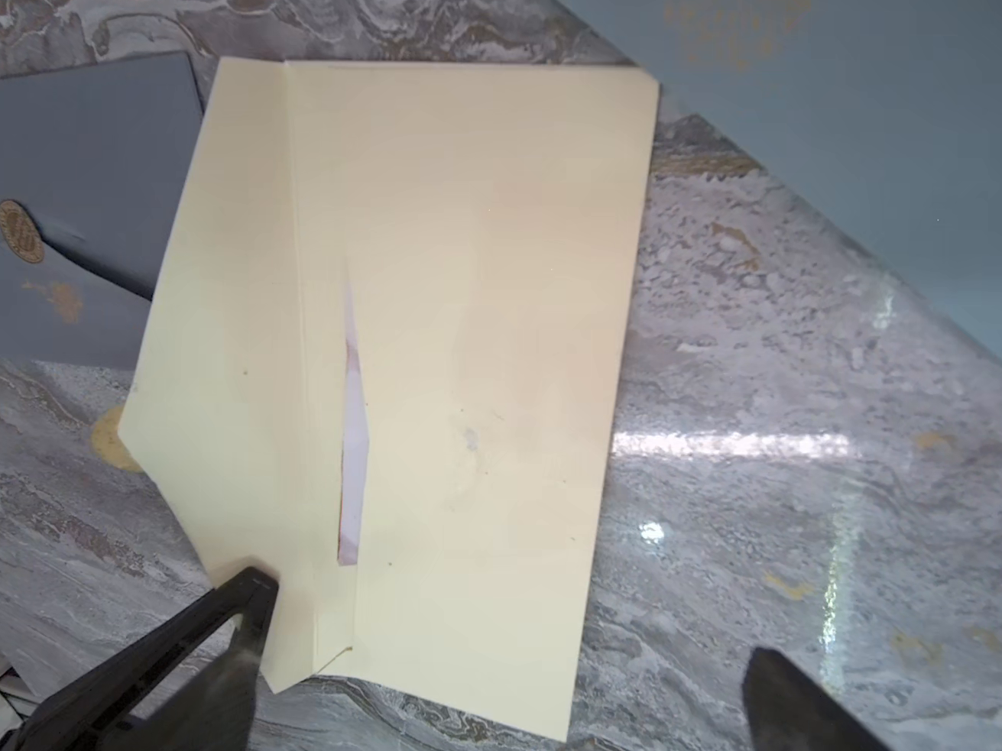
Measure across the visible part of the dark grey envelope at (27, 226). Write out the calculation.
Actual size ≈ 11.6 cm
Edges: (6, 79), (47, 361)
Size in the image = √((47 - 6)² + (361 - 79)²) = 285 px
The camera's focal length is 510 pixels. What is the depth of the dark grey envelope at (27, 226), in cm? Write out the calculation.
Distance = focal length · actual size / size in the image = 510 · 11.6 / 285 = 20.8 cm
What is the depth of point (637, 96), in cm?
12.9
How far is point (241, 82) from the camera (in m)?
0.158
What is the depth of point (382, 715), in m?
0.294
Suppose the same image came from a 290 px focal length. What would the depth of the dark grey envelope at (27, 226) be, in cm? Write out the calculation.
Distance = focal length · actual size / size in the image = 290 · 11.6 / 285 = 11.8 cm
